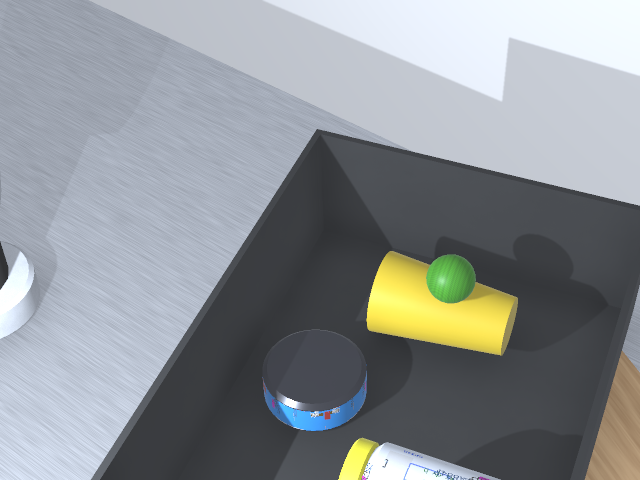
<question>How much distance separates the camera from the ball located at column 450, row 278?
A: 0.90 meters
B: 8.05 meters
C: 3.88 meters
D: 1.87 meters</question>
<answer>A</answer>
<question>In this image, which is closer: the cup located at column 434, row 318 or the point at column 487, row 30?
A: the cup located at column 434, row 318
B: the point at column 487, row 30</question>
<answer>A</answer>
<question>distance camera the can located at column 314, row 380
A: 1.85 meters
B: 0.91 meters</question>
<answer>B</answer>
<question>Taking 2 meters as the threshold, is the point at column 557, row 315 beyond it from the camera?
A: No
B: Yes</question>
<answer>A</answer>
<question>how far the can located at column 314, row 380 from the point at column 487, row 30
A: 0.61 meters
B: 0.37 meters</question>
<answer>A</answer>
